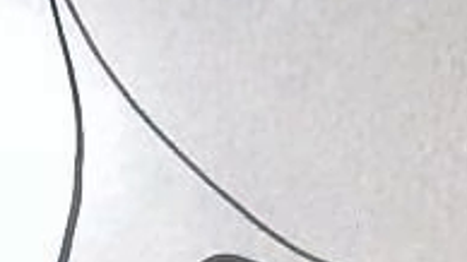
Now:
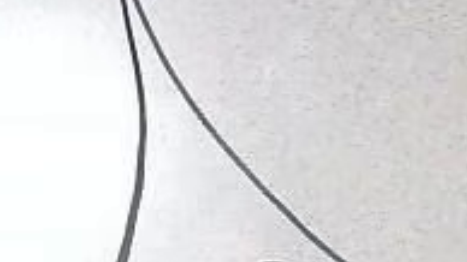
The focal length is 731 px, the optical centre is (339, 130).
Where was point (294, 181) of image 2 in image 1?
[243, 169]
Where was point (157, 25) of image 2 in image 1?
[88, 11]
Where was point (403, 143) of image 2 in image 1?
[353, 124]
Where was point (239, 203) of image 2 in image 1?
[186, 194]
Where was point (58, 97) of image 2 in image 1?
out of view
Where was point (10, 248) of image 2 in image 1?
out of view
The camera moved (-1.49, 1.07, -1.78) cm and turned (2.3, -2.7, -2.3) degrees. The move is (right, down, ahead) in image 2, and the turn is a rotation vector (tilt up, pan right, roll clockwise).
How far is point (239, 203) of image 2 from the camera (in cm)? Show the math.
Same point in image 1: (186, 194)
Lens distortion: small
Corrected for the turn = (186, 194) rotated by (-2.3, 2.7, 2.3) degrees = (218, 218)
Shift in x = 218 − 239 = -21 px
Pixels from centre = 218 − 339 = -121 px
Depth = (focal length × move right − pixels from centre × move ahead) ÷ shift = (731 × (-1.49) − (-121) × (-1.78)) ÷ (-21) = (-1089.19 − 215.38) ÷ (-21) = -1304.57 ÷ (-21) = 62.1 cm
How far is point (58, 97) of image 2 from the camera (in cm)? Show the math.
Same point in image 1: out of view, so can't triangulate
Depth by eye ≈ 62.9 cm
